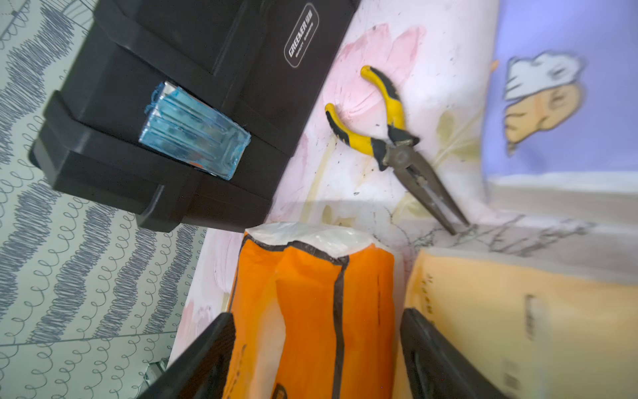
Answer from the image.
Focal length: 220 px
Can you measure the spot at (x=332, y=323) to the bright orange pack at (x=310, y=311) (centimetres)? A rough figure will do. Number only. 1
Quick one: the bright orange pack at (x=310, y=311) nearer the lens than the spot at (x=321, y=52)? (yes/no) Yes
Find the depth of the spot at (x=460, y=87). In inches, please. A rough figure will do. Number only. 6
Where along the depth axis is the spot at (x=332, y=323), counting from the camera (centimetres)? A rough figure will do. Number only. 10
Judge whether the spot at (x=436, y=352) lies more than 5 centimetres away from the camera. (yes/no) Yes
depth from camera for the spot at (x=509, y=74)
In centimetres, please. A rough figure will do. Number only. 9
